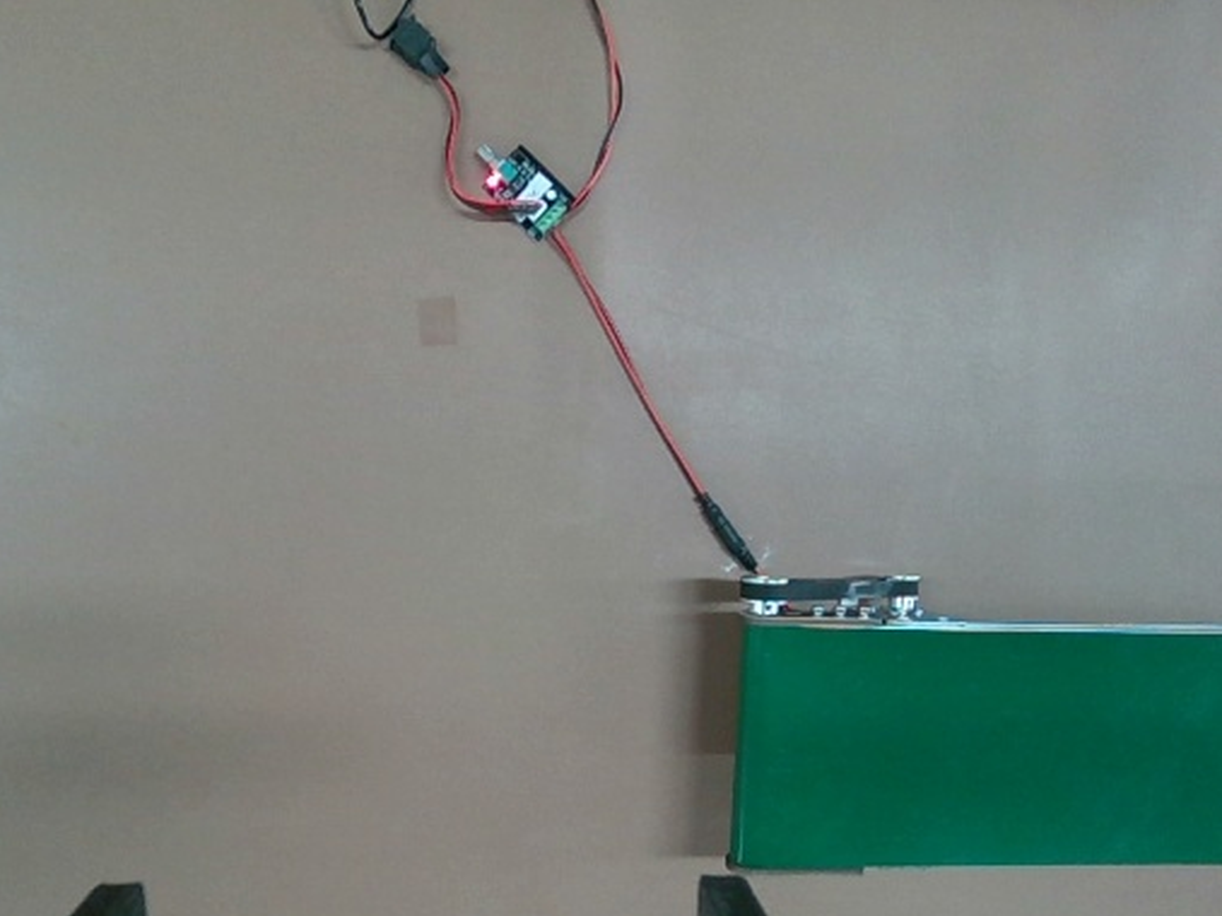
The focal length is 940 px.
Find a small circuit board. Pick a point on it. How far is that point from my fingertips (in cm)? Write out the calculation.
Where the fingertips would meet: at (428, 901), depth ≈ 16.4 cm
Small circuit board: at (519, 177), depth ≈ 57.4 cm
Ahead = object depth − fingertip depth = 57.4 − 16.4 = 41.0 cm
Right of the fingertips ≈ 3.0 cm
Down from the fingertips ≈ -29.1 cm
Total distance = √(ahead² + right² + down²) = √(41.0² + 3.0² + (-29.1)²) = 50.4 cm
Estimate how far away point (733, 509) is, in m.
0.611
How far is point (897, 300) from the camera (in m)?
0.603
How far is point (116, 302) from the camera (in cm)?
57.4
